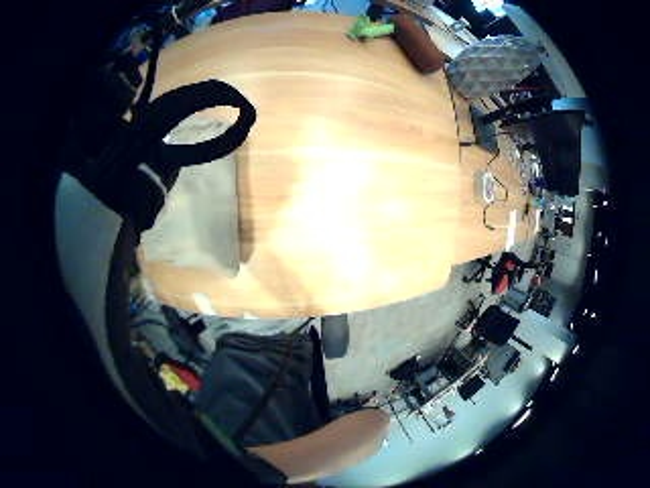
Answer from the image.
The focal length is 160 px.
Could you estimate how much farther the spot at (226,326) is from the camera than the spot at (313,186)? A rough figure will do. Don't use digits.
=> Thirteen centimetres.
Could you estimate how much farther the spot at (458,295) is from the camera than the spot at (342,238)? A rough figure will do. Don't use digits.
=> One hundred twenty-four centimetres.
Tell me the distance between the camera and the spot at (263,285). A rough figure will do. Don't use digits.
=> Twenty-eight centimetres.
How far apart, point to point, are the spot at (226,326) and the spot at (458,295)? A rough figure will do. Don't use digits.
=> Two hundred forty centimetres.
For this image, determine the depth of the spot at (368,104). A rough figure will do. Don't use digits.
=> Twenty-six centimetres.
